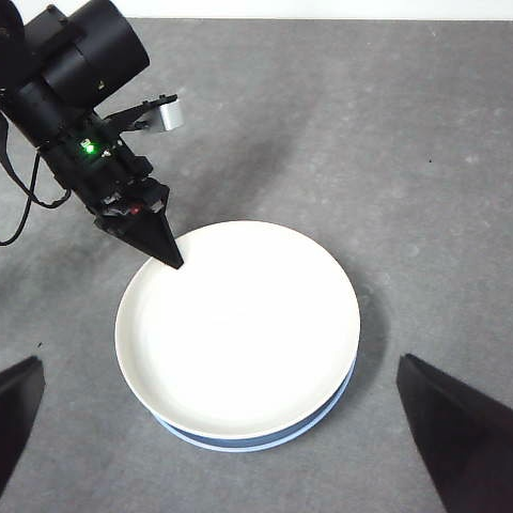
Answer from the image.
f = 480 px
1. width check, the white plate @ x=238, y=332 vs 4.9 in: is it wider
yes
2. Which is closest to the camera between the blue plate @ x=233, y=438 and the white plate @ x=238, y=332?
the blue plate
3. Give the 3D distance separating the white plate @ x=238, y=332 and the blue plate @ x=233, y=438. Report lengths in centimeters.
roughly 9.7 cm
